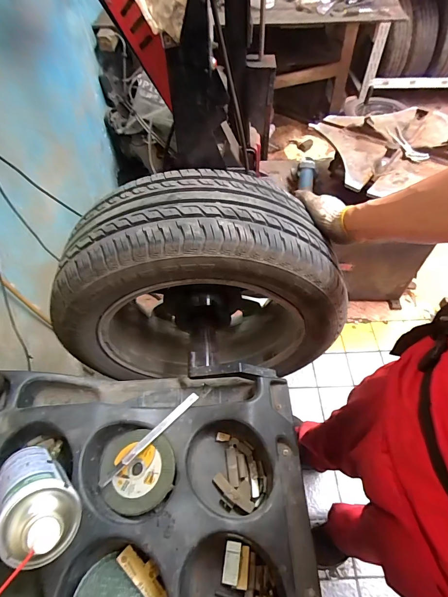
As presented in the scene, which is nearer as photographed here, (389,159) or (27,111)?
(389,159)

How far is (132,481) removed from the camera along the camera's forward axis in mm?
412

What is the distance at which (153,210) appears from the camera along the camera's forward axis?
50.8 centimetres

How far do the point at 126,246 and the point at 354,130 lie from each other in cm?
114.8

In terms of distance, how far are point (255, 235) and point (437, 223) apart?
0.783 feet

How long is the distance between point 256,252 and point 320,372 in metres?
1.09

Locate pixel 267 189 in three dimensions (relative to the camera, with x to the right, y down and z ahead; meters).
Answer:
(0.077, -0.192, 0.576)

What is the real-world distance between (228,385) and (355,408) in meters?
0.24

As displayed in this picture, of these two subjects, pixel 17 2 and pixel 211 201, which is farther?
pixel 17 2

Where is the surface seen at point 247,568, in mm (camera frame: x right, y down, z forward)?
(28, 316, 385)

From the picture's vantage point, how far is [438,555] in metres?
0.33

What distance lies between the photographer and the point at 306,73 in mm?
2398

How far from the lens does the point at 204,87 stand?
2.920 feet

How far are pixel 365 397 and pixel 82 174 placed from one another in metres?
1.76

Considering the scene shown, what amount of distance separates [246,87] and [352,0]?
1363 mm

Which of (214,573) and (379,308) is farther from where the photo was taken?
(379,308)

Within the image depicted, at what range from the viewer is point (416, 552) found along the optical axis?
1.211 feet

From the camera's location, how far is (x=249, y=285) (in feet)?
1.84

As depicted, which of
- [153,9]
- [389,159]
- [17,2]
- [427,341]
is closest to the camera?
[427,341]

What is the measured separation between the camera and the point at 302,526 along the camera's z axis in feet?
1.28

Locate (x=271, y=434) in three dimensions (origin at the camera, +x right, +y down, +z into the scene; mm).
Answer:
(64, 182, 439)

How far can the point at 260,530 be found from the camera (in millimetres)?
370

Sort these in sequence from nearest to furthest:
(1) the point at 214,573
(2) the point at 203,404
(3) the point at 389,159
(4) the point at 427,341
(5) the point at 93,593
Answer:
(5) the point at 93,593 → (1) the point at 214,573 → (4) the point at 427,341 → (2) the point at 203,404 → (3) the point at 389,159
